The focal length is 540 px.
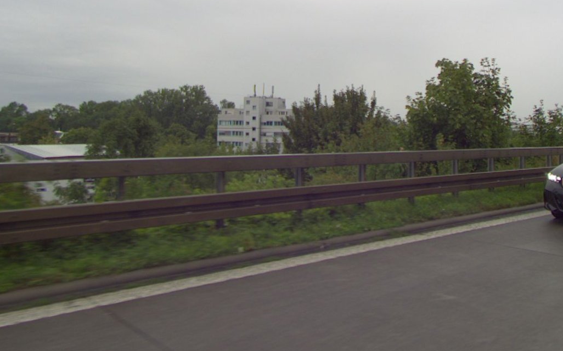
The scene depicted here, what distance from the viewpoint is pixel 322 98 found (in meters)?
25.7

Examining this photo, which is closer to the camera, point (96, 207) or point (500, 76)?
point (96, 207)

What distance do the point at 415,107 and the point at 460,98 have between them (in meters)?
1.52

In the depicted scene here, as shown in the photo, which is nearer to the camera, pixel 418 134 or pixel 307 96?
pixel 418 134

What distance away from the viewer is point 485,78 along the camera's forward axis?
63.8ft

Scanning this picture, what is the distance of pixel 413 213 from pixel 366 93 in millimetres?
16189

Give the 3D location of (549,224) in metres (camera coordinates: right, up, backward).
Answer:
(4.25, -0.74, -8.65)

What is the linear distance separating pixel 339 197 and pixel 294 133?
16457mm

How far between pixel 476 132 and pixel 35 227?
126 feet

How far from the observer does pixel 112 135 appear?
24.6 meters

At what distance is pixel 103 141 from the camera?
1024 inches

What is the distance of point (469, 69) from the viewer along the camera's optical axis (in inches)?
704

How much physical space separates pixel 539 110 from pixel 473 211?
54.3 ft

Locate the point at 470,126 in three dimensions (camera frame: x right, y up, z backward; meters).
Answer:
(6.09, 1.52, -17.35)

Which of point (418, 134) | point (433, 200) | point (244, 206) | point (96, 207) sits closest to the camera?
point (96, 207)

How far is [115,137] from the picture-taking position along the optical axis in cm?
2469

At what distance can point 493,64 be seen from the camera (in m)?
19.1

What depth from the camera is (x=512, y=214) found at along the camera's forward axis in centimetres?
975

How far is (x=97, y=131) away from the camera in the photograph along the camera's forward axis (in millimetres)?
24505

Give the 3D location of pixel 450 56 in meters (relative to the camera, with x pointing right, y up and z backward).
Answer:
(6.27, 4.24, -19.74)

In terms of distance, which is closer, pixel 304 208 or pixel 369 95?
pixel 304 208

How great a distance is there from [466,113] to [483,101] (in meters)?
1.37

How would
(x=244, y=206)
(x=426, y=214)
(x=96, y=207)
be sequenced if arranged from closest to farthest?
(x=96, y=207) → (x=244, y=206) → (x=426, y=214)
